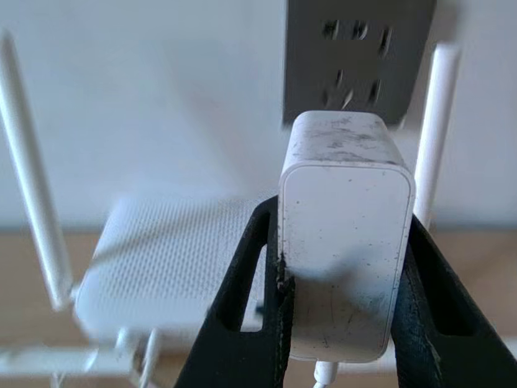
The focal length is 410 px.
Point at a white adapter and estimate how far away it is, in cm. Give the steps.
Pixel: (345, 187)
Endpoints: (279, 233), (407, 239)
Apparent size = sqrt((407 - 279)^2 + (239 - 233)^2) = 128 px
True size: about 2.9 cm
Depth = focal length * true size / apparent size = 410 * 2.9 / 128 = 9.3 cm
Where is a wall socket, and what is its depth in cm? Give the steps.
Pixel: (356, 39)
Endpoints: (285, 60), (420, 62)
Apparent size = sqrt((420 - 285)^2 + (62 - 60)^2) = 135 px
True size: about 8.9 cm
Depth = focal length * true size / apparent size = 410 * 8.9 / 135 = 27.0 cm
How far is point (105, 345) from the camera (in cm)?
26.0
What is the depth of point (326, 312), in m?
0.10
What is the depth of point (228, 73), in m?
0.27
